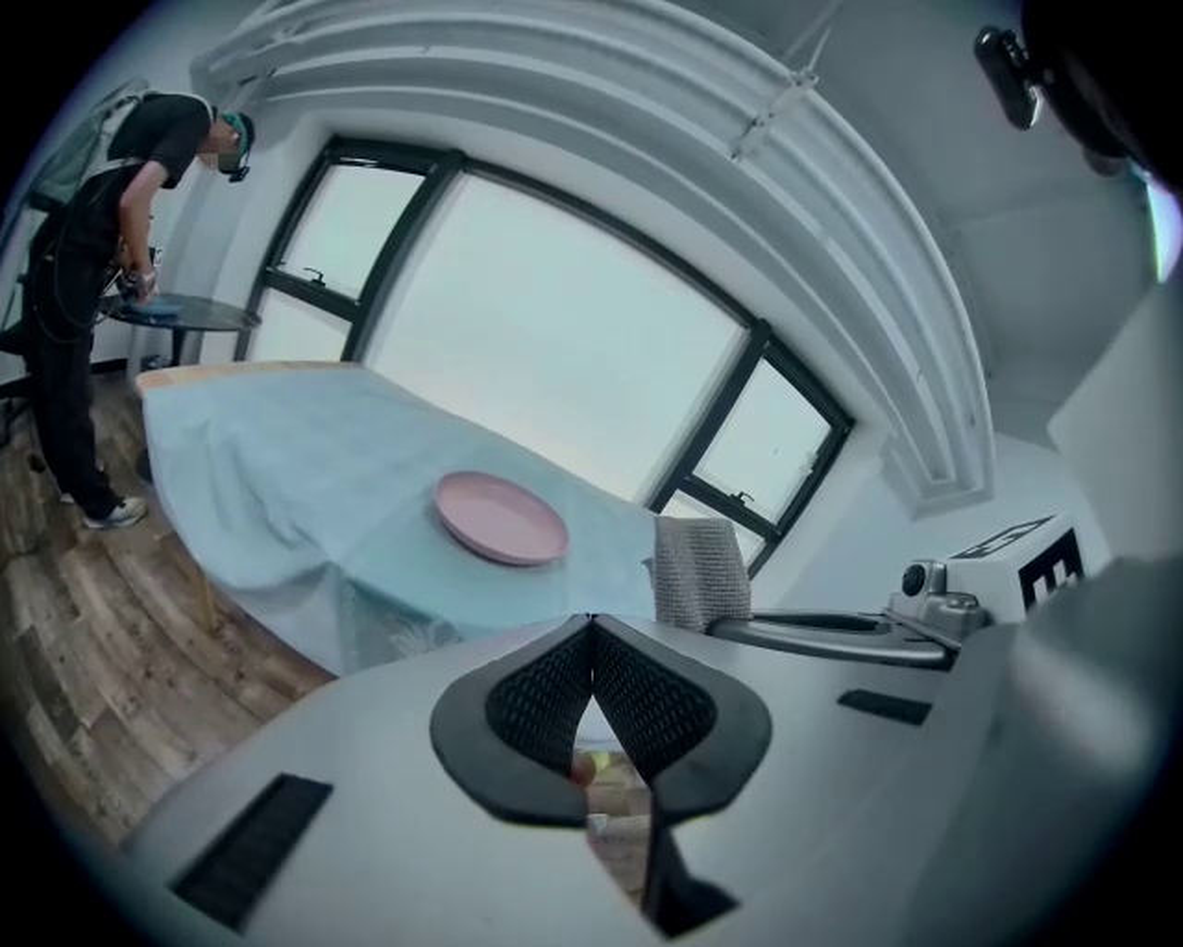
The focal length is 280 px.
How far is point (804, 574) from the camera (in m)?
1.307
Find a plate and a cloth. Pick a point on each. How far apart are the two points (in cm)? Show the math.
Plate: at (500, 516), depth ≈ 49.7 cm
Cloth: at (699, 570), depth ≈ 12.1 cm
Difference across the image ≈ 22.1 cm
Depth difference = 49.7 − 12.1 = 37.6 cm
Total distance = √(difference across the image² + depth difference²) = √(22.1² + 37.6²) = 43.6 cm
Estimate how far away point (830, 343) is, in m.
0.948
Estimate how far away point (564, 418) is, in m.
1.306
